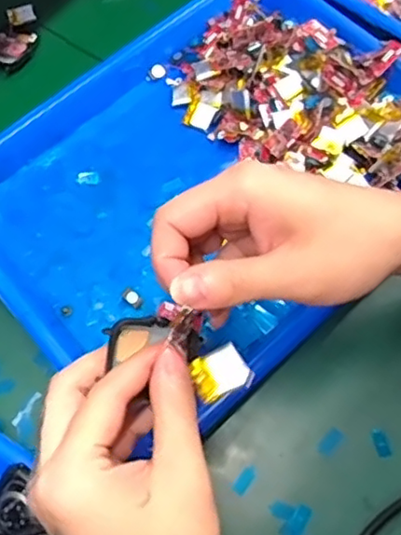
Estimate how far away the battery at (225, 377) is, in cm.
26.2
